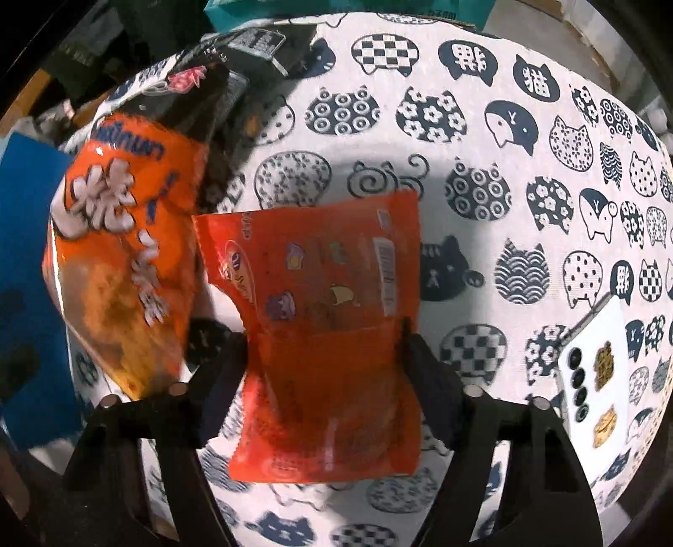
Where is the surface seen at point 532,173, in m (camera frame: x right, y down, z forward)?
(0.121, -0.058, 0.108)

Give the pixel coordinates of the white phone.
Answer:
(593, 378)

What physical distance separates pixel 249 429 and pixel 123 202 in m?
0.113

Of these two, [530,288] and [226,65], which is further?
[530,288]

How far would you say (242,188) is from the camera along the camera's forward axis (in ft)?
0.444

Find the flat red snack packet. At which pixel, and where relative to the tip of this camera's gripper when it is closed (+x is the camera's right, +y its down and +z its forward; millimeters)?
[328, 294], offset (0, -27, -25)

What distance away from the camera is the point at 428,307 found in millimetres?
120

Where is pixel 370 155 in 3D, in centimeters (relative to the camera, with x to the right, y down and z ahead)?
(2.4, -6.1, 12.5)

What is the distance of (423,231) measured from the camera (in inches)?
4.79

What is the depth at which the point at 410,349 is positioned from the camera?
0.315 ft

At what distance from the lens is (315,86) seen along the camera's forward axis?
0.415 feet

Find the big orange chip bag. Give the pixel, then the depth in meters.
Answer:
(122,252), 0.083 meters

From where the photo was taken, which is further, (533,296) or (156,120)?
(533,296)

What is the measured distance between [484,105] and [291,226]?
0.134 m

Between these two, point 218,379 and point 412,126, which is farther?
point 412,126

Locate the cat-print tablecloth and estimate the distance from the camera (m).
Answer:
[483, 126], 0.111 m

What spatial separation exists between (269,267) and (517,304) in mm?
128

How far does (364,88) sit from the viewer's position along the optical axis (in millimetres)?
122

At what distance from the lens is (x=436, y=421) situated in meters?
0.070

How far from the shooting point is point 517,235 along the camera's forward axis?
0.112 meters

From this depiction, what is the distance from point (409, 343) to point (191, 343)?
121 mm
